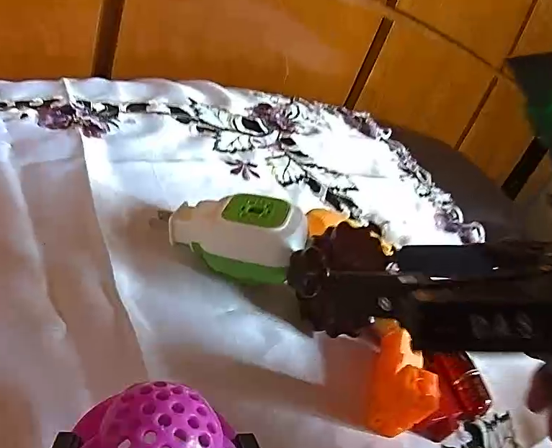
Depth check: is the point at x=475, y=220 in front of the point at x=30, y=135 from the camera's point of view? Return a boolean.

false

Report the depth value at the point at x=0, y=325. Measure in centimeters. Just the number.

16.7

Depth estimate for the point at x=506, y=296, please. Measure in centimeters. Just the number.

13.3

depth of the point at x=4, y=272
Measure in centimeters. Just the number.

19.0

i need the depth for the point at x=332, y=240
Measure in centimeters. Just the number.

25.1

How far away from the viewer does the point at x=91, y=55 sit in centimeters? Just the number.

43.7

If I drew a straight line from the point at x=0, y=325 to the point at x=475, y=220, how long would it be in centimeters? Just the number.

52.7

